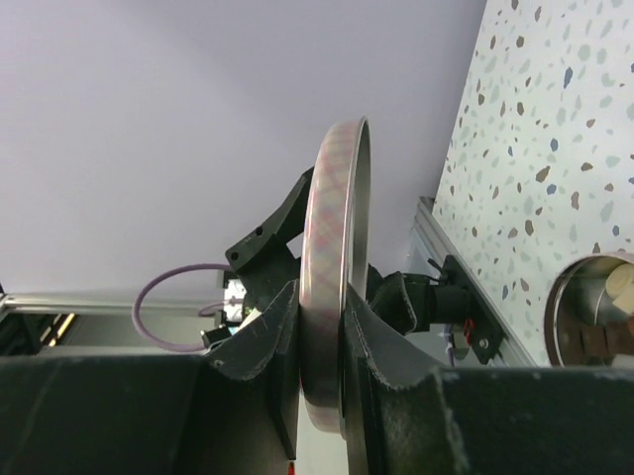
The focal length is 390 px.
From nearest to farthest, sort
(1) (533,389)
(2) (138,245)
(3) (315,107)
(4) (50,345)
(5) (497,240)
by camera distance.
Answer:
(1) (533,389) < (5) (497,240) < (3) (315,107) < (2) (138,245) < (4) (50,345)

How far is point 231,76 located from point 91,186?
35.6 centimetres

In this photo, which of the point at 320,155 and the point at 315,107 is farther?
the point at 315,107

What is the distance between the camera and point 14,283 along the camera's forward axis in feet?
2.835

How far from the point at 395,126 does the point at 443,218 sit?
0.656 feet

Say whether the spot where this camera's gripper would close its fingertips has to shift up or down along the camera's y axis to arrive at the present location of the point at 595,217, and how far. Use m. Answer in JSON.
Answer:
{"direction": "up", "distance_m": 0.044}

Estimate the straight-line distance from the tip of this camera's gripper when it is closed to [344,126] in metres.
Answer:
0.064

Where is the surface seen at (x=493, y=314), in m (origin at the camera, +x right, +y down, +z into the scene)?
(0.242, 0.101, 0.556)

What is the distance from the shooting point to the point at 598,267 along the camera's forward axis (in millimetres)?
338

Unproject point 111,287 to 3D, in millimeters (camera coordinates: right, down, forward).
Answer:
(-492, 101, 891)

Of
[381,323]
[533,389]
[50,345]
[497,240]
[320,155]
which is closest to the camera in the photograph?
[533,389]

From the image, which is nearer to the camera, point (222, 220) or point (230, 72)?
point (230, 72)

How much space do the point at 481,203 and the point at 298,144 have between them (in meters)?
0.355

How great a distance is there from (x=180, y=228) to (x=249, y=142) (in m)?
0.241

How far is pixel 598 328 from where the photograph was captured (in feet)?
1.132

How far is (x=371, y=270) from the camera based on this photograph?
1.050 feet

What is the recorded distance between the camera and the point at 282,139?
74.5 centimetres

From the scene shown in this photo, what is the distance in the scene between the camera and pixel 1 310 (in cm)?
87.2

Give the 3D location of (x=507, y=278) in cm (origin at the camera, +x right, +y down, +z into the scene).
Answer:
(25.0, 4.8, 53.0)

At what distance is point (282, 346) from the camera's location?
0.084m

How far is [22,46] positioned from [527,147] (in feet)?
2.592

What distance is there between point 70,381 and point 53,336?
4.115m

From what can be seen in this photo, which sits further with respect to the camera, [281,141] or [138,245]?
[138,245]

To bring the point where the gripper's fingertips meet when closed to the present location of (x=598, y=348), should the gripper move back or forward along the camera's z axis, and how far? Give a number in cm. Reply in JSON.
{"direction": "forward", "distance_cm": 19.5}

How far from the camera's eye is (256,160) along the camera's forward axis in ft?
2.507

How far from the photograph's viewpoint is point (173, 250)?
2.805ft

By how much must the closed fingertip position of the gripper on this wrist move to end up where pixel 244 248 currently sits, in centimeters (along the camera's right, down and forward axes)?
(-6.6, -1.3, 17.8)
